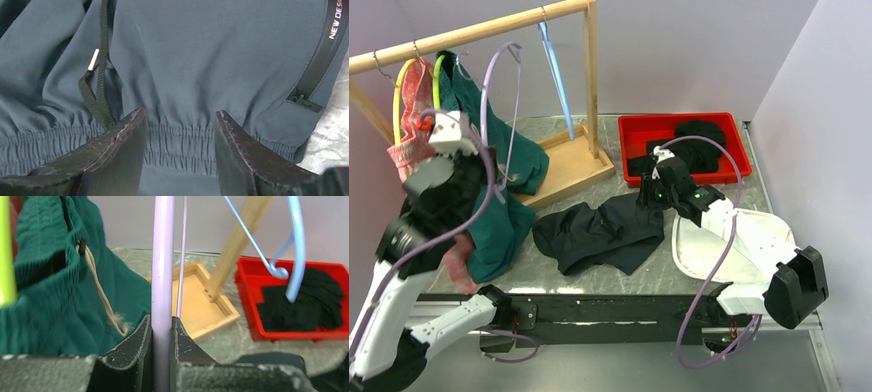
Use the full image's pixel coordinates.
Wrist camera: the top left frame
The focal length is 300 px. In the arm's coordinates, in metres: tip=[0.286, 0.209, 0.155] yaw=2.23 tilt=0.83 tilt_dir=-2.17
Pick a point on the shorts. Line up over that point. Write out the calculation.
Shorts: at (206, 41)
Going straight down, the gripper lands at: (219, 91)
Offset right in the image ≈ -0.010 m
Offset up in the image ≈ 0.038 m
Image right, in the arm's axes = (cos(yaw), sin(yaw)) = (cos(2.23), sin(2.23)) = (-0.612, 0.790)
Image up, in the arm's axes = (-sin(yaw), cos(yaw)) = (-0.790, -0.612)
Move = offset right * image right + offset up * image up = -0.010 * (-0.612, 0.790) + 0.038 * (-0.790, -0.612) = (-0.024, -0.031) m
Goal = tip + move = (0.286, 0.209) + (-0.024, -0.031) = (0.262, 0.178) m
Distance to move = sqrt((-0.024)^2 + (-0.031)^2) = 0.039 m
Already lined up (within 0.02 m)? 0.039 >= 0.02, so no
